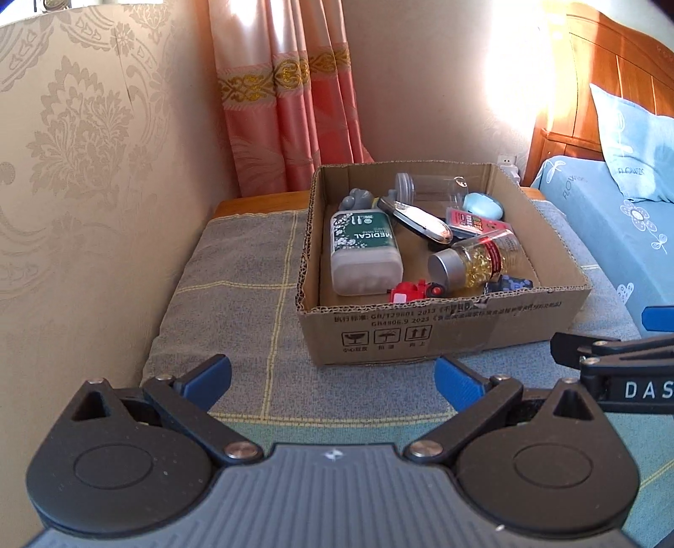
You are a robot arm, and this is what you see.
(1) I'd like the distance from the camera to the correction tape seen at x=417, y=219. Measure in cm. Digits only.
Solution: 31.0
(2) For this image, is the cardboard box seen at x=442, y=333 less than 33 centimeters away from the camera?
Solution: yes
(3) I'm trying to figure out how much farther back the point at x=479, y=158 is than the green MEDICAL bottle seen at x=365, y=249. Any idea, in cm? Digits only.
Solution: 79.3
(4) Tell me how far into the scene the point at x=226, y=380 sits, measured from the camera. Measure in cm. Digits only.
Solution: 12.7
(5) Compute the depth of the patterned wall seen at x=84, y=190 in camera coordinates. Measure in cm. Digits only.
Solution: 21.2
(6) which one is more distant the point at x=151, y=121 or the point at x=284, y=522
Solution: point at x=151, y=121
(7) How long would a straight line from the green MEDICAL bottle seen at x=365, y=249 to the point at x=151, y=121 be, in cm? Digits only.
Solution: 30.7
